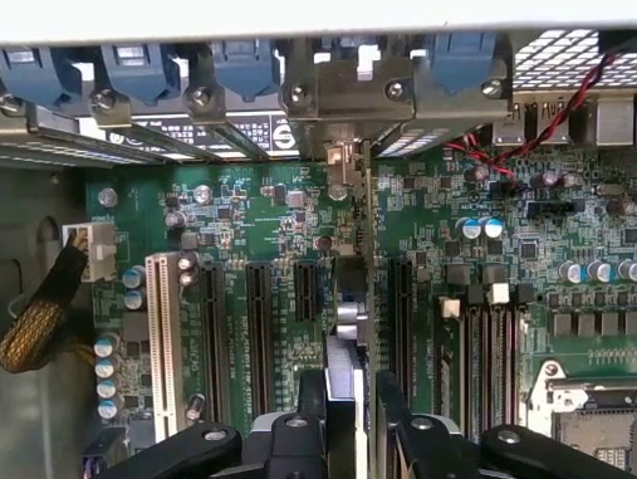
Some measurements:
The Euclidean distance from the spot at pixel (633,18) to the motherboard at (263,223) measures 16.7 cm.
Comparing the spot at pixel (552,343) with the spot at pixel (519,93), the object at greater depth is the spot at pixel (552,343).
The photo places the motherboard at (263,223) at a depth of 21.5 cm.
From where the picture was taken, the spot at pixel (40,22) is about 6.1 cm away.
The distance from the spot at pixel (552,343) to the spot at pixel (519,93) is 11.1 cm.
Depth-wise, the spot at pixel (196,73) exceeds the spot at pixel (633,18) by 3.9 cm.
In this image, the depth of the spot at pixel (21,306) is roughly 17.8 cm.
